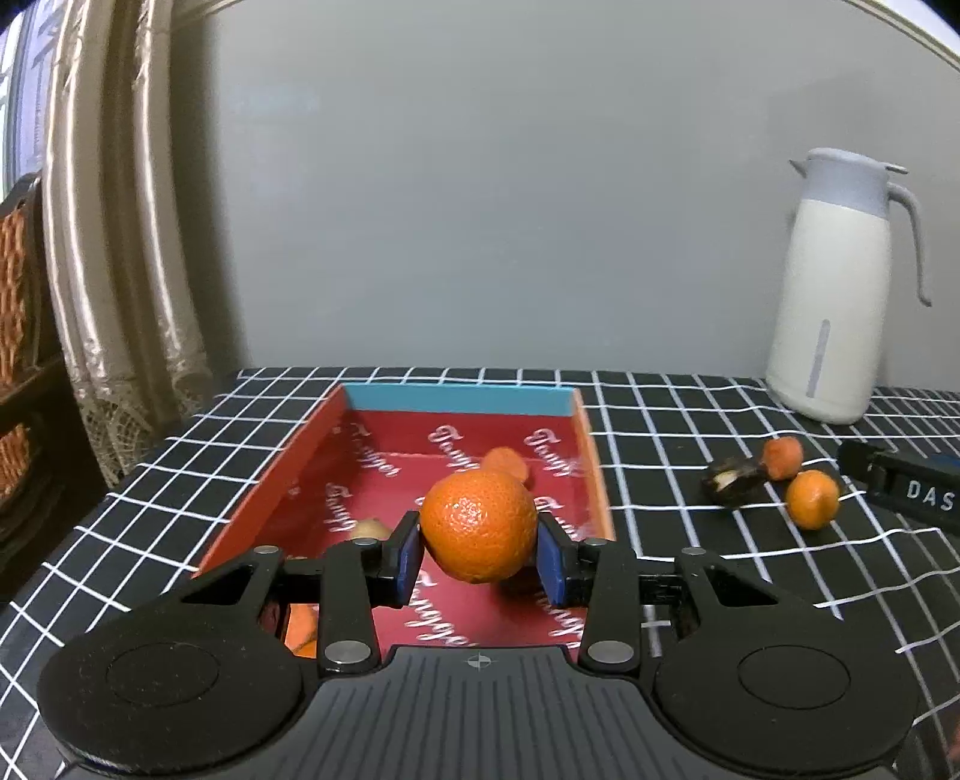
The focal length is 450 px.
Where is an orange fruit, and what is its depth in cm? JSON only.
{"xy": [478, 515], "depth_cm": 12.1}
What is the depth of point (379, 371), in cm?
47.6
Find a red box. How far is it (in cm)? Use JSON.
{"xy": [371, 450], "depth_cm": 32.5}
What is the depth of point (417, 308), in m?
0.497
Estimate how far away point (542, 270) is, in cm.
45.7
